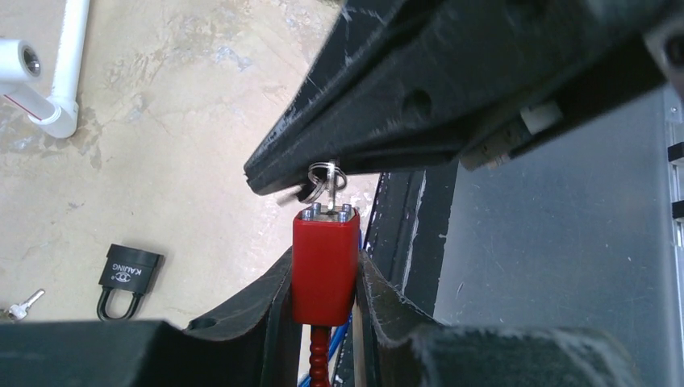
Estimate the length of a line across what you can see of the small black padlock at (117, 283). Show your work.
Physical size: about 5.3 cm
Opposite edges: (100, 278), (146, 291)
Size in the image = sqrt((146 - 100)^2 + (291 - 278)^2) = 48 px
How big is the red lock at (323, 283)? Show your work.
Physical size: about 3.1 cm
Opposite edges: (322, 325), (326, 212)
Size in the image = sqrt((326 - 322)^2 + (325 - 212)^2) = 113 px
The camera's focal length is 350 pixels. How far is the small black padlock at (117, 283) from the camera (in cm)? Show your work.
Depth = focal length * physical size / size in the image = 350 * 5.3 / 48 = 38.6 cm
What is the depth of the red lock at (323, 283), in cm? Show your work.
Depth = focal length * physical size / size in the image = 350 * 3.1 / 113 = 9.6 cm
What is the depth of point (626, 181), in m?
0.592
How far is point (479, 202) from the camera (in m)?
0.529
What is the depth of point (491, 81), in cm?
6.6
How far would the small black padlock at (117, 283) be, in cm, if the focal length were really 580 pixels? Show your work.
Depth = focal length * physical size / size in the image = 580 * 5.3 / 48 = 64.0 cm
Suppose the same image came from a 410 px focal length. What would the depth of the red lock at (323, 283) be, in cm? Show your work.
Depth = focal length * physical size / size in the image = 410 * 3.1 / 113 = 11.2 cm
